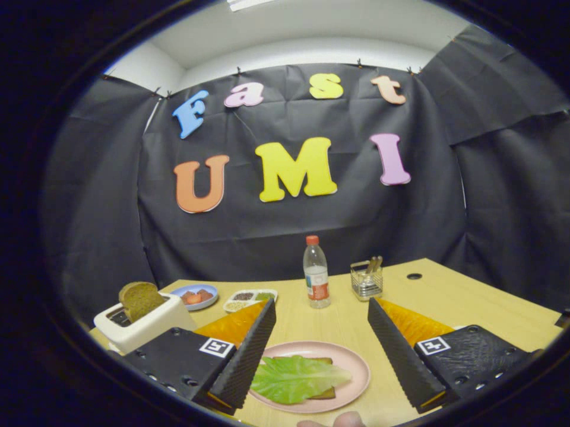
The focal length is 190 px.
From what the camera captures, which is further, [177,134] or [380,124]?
[177,134]

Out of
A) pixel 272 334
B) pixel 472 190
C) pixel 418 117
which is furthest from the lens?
pixel 418 117

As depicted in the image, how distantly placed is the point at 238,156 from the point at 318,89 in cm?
62.1

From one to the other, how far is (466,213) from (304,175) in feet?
3.019

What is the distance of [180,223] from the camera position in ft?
2.860

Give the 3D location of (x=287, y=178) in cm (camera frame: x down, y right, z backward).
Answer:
(-18.0, 0.6, -86.0)

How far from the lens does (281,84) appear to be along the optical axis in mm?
861

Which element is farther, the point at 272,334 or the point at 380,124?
the point at 380,124

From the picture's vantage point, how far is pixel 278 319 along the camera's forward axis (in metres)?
0.424

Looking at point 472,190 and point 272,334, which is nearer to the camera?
point 272,334

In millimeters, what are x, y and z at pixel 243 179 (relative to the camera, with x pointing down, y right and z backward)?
(-180, -201, -872)

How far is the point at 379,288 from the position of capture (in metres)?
0.440

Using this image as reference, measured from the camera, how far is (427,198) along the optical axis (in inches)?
30.39

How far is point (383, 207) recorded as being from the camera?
0.814m

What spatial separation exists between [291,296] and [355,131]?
89.4 cm

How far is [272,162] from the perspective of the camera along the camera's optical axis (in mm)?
867

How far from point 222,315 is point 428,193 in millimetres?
1076

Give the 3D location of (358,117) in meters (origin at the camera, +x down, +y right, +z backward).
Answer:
(-0.593, 0.358, -0.833)

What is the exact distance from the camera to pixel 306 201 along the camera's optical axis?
84.9 centimetres

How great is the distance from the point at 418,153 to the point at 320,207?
2.075 ft

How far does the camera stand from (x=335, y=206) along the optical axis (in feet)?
2.743

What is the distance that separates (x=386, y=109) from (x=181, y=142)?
1.169 metres

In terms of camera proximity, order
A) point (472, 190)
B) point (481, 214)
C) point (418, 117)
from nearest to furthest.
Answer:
point (481, 214) → point (472, 190) → point (418, 117)
